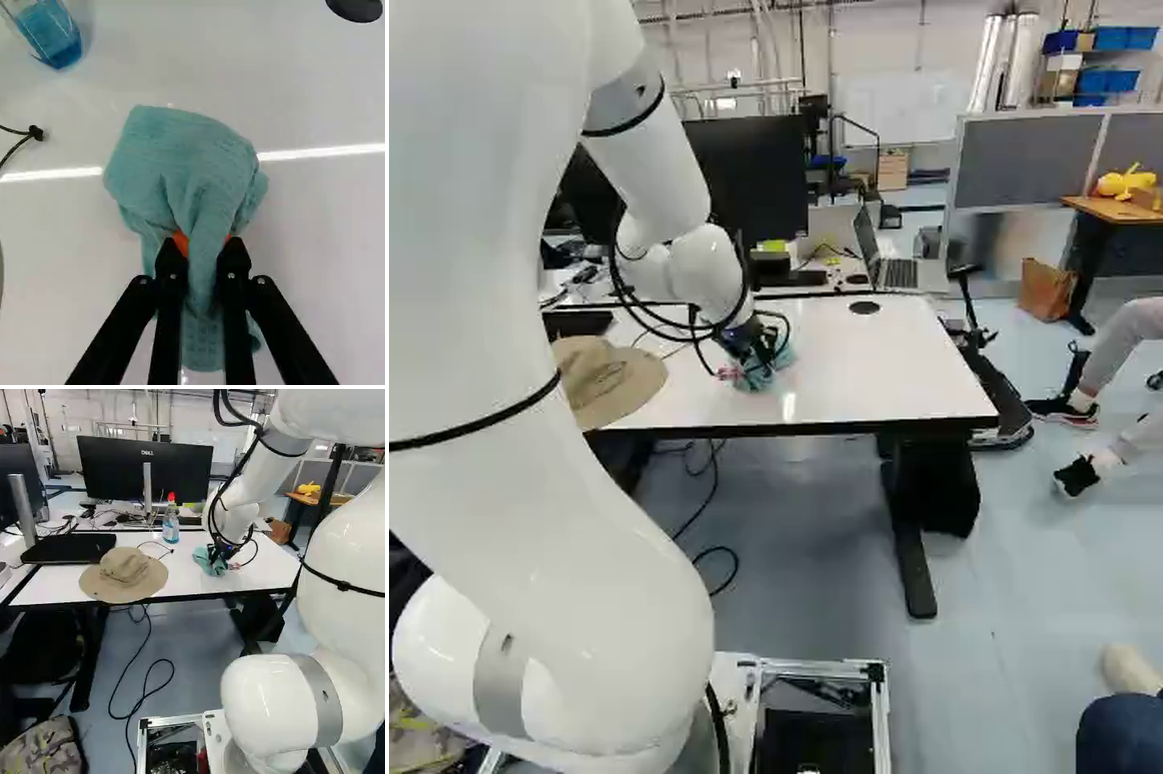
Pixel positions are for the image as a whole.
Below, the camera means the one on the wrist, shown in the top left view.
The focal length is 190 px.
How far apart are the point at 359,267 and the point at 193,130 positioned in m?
0.22

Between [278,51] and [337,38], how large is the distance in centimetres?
9.1

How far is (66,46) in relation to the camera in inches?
9.79

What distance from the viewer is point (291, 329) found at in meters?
0.09

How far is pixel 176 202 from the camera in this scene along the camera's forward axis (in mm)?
145

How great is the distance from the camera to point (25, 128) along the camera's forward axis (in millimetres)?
248

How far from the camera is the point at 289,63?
255 millimetres

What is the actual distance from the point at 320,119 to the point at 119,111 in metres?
0.25

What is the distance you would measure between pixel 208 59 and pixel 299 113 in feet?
0.46

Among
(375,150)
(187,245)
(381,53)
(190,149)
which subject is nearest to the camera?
(187,245)

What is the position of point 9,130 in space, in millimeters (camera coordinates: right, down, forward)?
(-211, -71, 228)

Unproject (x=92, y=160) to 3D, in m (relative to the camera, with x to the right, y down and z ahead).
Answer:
(-0.117, -0.037, 0.232)

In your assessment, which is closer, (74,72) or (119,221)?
(119,221)

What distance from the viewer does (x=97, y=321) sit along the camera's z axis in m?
0.18

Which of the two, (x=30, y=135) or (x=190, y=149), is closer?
(x=190, y=149)

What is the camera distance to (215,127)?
0.17 metres

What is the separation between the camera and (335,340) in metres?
0.17

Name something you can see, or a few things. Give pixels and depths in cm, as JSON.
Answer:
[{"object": "bench", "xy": [362, 265], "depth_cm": 18.7}, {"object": "green towel", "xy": [181, 165], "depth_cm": 15.5}]
